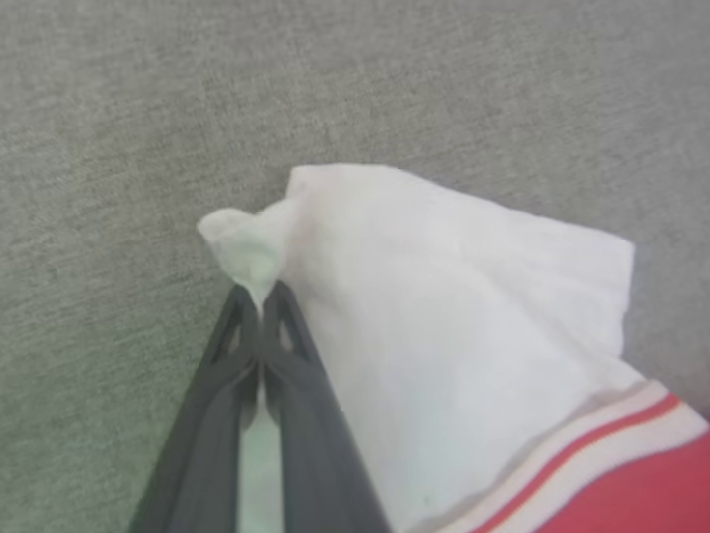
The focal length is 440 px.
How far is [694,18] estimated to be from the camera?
160mm

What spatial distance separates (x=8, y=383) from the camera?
0.321ft

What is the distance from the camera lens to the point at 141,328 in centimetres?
10.7

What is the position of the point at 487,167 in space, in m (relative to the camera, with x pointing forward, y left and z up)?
(0.135, -0.038, 0.029)

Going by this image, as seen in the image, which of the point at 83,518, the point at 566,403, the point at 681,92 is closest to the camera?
the point at 83,518

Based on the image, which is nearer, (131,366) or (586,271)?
(131,366)

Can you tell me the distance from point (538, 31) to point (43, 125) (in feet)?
0.485

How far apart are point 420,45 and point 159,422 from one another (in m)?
0.129

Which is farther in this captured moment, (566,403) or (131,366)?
(566,403)

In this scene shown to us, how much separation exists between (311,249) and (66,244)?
64 mm

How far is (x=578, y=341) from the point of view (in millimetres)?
135

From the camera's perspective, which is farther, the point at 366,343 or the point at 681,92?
the point at 681,92

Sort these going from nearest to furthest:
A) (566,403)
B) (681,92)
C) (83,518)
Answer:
1. (83,518)
2. (566,403)
3. (681,92)

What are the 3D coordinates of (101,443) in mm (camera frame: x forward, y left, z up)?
(103, 64, -46)

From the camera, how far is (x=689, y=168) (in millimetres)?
154

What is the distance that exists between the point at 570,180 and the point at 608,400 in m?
0.065

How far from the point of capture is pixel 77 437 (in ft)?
0.333

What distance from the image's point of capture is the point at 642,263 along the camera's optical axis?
5.81 inches

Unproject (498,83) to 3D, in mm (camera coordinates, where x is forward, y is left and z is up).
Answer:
(138, -42, 55)

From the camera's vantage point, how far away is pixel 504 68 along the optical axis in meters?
0.139

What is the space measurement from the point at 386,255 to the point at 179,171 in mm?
60

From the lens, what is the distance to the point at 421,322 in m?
0.121
